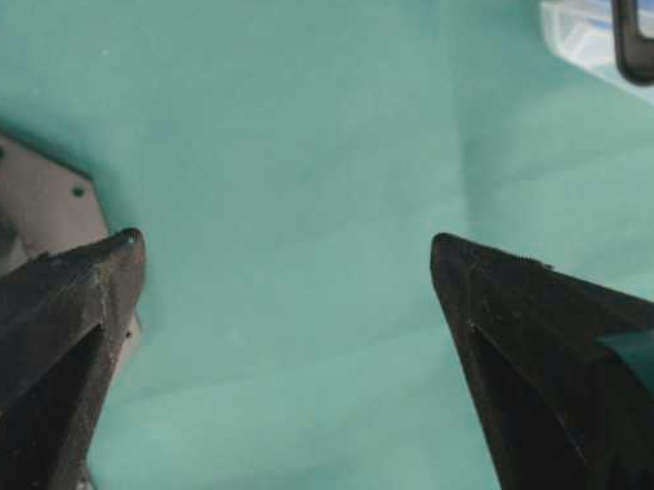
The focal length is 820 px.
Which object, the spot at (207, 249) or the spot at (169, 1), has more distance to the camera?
The spot at (207, 249), I'd say.
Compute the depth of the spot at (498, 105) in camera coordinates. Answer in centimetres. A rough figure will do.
42 cm or so.
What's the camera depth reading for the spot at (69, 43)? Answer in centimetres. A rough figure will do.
Depth: 36 cm.
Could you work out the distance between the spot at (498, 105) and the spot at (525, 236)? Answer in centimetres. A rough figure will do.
approx 8 cm
